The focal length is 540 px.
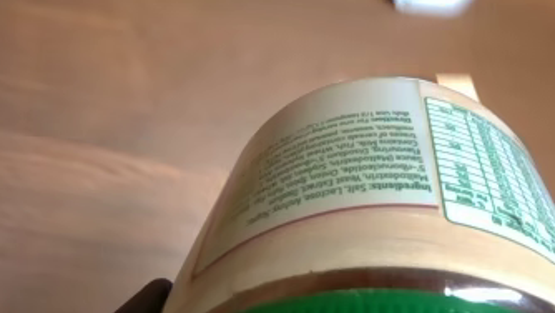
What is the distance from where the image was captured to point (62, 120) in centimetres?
48.0

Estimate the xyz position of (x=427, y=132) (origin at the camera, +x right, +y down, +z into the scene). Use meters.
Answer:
(0.026, -0.004, 0.089)

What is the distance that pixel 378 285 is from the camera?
6.4cm

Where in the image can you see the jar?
(389, 192)

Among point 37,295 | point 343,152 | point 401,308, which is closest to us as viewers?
point 401,308

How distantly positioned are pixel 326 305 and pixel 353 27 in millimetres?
534

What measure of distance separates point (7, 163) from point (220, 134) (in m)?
0.17

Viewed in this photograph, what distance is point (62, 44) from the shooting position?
49.3cm

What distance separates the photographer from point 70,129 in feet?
1.57

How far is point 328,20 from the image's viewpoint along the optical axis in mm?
562

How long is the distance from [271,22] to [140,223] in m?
0.23

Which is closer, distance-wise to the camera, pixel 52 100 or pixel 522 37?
pixel 52 100

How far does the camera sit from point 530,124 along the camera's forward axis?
0.60m

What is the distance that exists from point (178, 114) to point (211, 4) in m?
0.12

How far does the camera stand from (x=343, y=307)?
6.2 cm

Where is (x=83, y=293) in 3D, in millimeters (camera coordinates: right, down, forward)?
(-147, 105, 457)

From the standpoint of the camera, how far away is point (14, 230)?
1.493 feet
